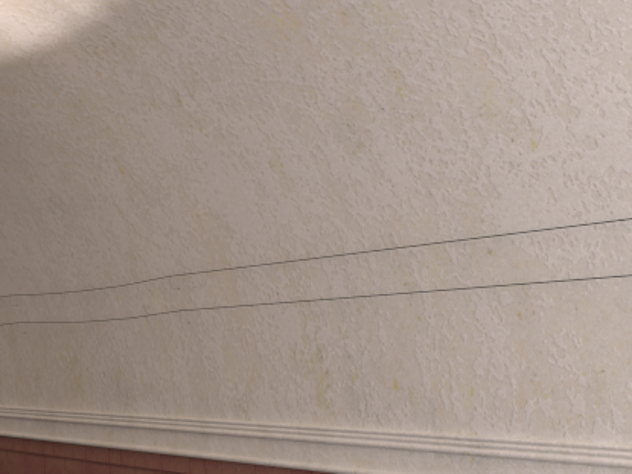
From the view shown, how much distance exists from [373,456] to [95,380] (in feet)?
11.1

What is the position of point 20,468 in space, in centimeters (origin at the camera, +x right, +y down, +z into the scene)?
(-251, 197, 1125)

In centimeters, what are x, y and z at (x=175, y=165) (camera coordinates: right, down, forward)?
(-84, -43, 810)

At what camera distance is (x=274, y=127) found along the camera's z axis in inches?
283

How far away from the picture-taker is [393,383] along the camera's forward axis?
715 centimetres

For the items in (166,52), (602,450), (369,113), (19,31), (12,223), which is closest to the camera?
(602,450)

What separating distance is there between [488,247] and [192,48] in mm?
1929

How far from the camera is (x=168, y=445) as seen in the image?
9.13m

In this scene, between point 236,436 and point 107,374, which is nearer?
point 236,436

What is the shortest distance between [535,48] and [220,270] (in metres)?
3.19

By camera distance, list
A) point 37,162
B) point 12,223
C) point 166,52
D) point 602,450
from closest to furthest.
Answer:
1. point 602,450
2. point 166,52
3. point 37,162
4. point 12,223

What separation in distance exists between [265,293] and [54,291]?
9.48 ft

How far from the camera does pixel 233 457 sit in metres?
8.41

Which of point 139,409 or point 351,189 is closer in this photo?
point 351,189

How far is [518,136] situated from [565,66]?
0.48m

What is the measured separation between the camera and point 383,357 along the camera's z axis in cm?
720

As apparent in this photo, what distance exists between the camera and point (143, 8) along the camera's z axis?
7.07m

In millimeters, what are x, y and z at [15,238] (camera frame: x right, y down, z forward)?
(-2338, 6, 10396)

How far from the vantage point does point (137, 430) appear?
9.49 meters

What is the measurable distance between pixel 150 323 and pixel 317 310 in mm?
1974

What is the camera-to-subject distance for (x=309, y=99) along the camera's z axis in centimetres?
683

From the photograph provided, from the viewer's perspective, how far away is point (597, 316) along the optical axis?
597 centimetres

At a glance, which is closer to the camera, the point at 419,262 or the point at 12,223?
the point at 419,262
